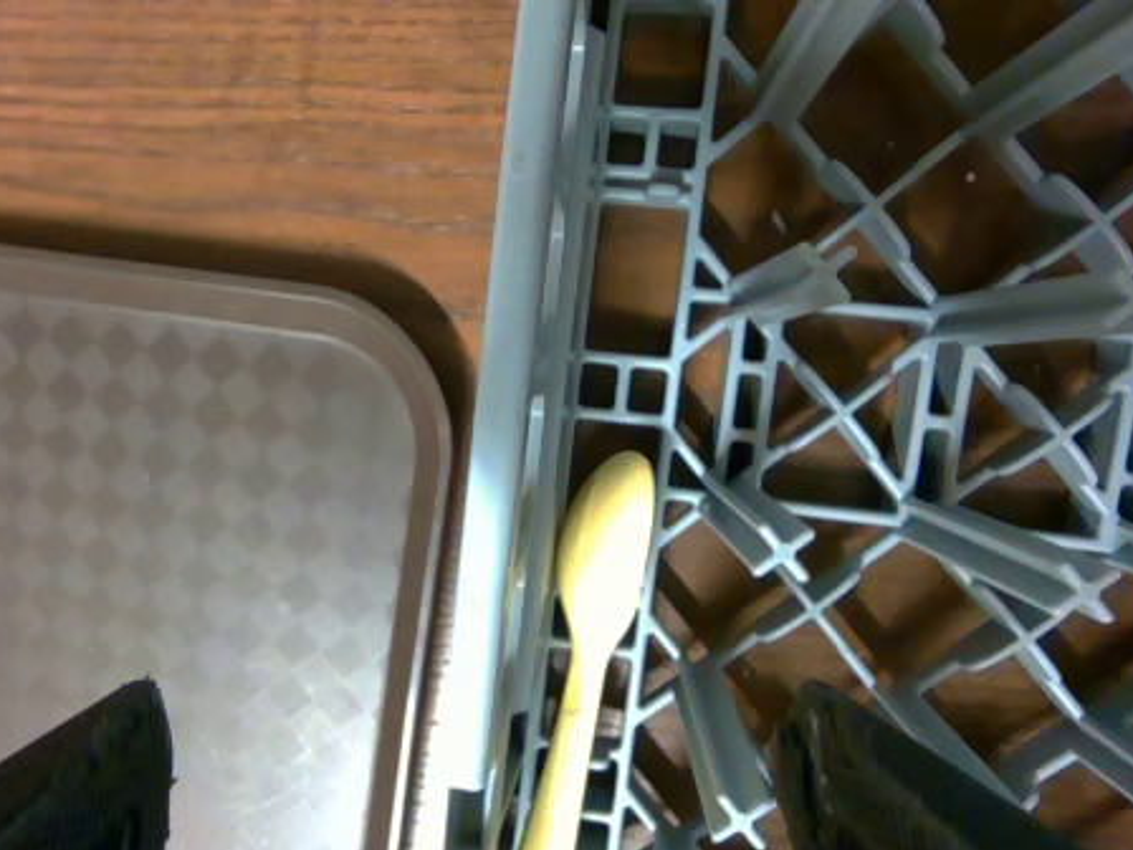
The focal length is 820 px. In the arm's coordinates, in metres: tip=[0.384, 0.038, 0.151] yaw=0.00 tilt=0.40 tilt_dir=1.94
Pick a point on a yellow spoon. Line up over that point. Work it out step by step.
Yellow spoon: at (605, 542)
Spot straight below the gripper: (515, 615)
Offset right in the picture ~ 0.018 m
Offset up in the picture ~ 0.004 m
Picture right, in the arm's axes = (cos(yaw), sin(yaw)) = (cos(0.00), sin(0.00)) = (1.000, 0.000)
Picture up, in the arm's axes = (-sin(yaw), cos(yaw)) = (0.000, 1.000)
Move = offset right * picture right + offset up * picture up = 0.018 * (1.000, 0.000) + 0.004 * (0.000, 1.000) = (0.018, 0.004) m
Target = tip + move = (0.384, 0.038) + (0.018, 0.004) = (0.402, 0.042) m
Length of the move = sqrt(0.018**2 + 0.004**2) = 0.018 m
Already lined up (within 0.02 m)? 0.018 < 0.02, so yes
